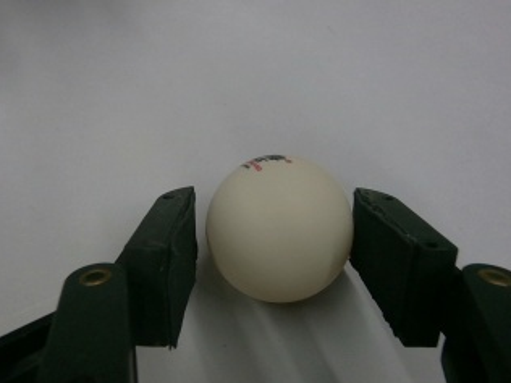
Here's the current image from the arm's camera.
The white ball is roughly 3 cm across.
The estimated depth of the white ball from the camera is 8 cm.
